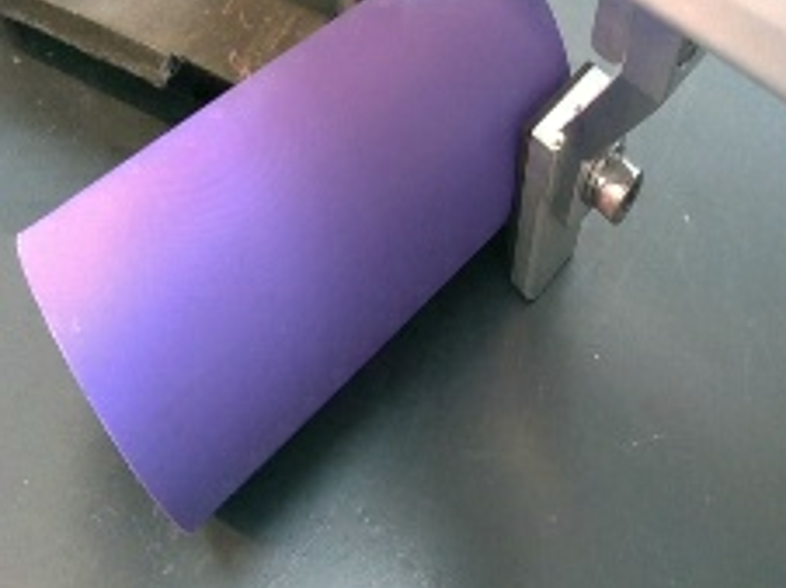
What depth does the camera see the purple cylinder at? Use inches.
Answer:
3.4 inches
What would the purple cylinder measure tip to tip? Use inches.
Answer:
4.0 inches
